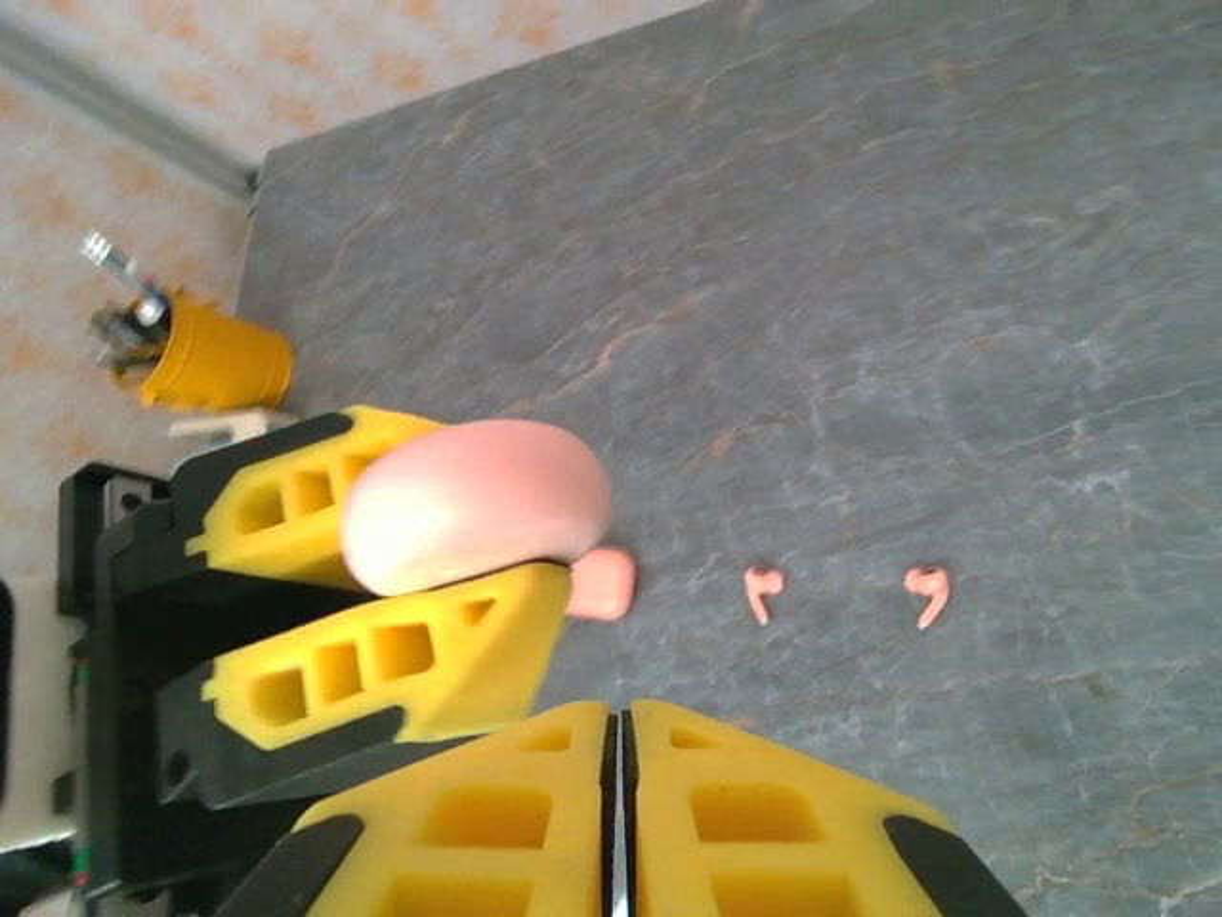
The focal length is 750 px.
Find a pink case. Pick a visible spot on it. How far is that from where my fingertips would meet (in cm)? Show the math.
Where the fingertips would meet: at (621, 733), depth ~ 9.3 cm
Pink case: at (478, 501), depth ~ 12.3 cm
Forward = object depth - fingertip depth = 12.3 - 9.3 = 3.0 cm
Right of the fingertips ~ -2.4 cm
Down from the fingertips ~ -2.7 cm
Total distance = sqrt(forward**2 + right**2 + down**2) = sqrt(3.0**2 + (-2.4)**2 + (-2.7)**2) = 4.7 cm
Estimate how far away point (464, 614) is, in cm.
13.3
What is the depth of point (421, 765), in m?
0.072
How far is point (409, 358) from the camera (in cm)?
62.9
